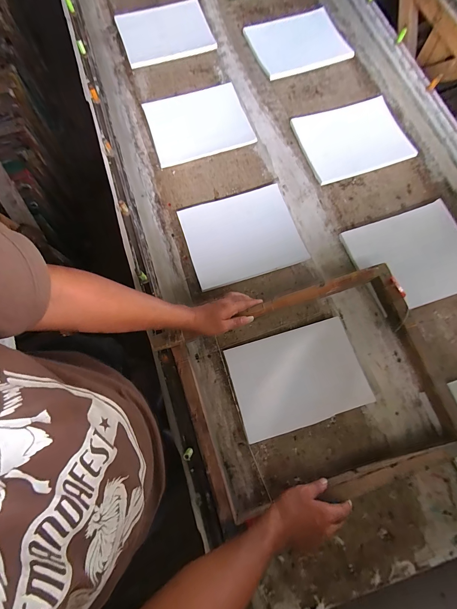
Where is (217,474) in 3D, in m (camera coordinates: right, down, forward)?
(-0.021, 0.312, 0.508)

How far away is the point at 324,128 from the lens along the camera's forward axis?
2.428 feet

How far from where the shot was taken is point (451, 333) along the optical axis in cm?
60.4

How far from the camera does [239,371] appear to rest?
0.605 metres

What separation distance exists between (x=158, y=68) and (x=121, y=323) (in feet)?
2.591

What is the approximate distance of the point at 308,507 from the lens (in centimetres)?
45.0

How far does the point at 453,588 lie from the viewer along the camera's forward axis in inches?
28.41

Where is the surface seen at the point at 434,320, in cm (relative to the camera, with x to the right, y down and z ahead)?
(45.5, 3.6, 61.2)

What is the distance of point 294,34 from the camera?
0.829m

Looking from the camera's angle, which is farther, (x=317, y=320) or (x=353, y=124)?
(x=353, y=124)

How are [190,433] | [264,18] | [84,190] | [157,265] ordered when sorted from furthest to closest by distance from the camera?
1. [84,190]
2. [264,18]
3. [157,265]
4. [190,433]

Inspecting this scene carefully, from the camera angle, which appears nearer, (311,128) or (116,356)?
(116,356)

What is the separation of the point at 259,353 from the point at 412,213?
49.2 centimetres

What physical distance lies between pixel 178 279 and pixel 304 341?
1.062 feet

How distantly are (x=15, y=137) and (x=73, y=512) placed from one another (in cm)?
148.8

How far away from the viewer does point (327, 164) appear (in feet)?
2.358

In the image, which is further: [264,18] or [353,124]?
[264,18]

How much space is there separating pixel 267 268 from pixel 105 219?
1.136 meters

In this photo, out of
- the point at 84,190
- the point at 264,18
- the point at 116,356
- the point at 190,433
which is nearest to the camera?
the point at 190,433

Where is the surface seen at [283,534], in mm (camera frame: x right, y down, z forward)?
(84, 350, 422)

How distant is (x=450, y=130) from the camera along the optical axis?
69.4 centimetres

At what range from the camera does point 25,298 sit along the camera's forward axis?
30.4cm

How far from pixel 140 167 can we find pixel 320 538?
874 mm
